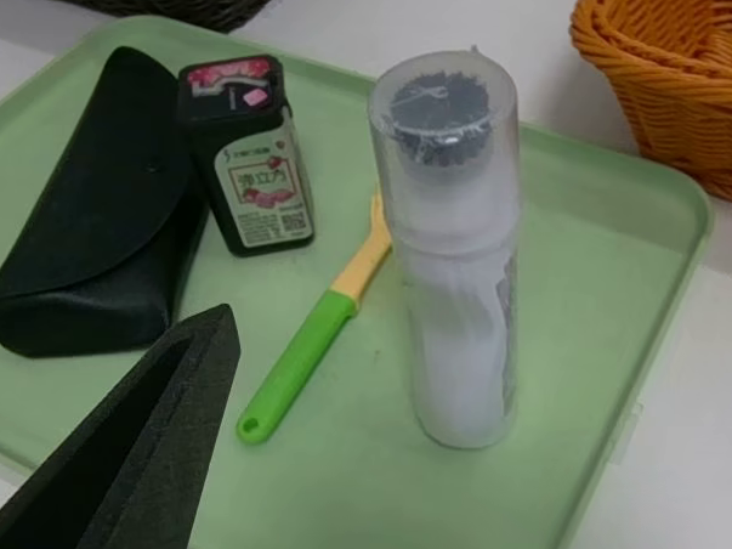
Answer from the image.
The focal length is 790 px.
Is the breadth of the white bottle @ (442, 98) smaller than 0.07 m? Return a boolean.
true
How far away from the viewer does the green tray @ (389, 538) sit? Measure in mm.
It's about 291 mm away.
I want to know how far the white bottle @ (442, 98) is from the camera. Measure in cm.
19.5 cm.
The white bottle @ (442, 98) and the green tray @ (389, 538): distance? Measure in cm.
That's roughly 16.4 cm.
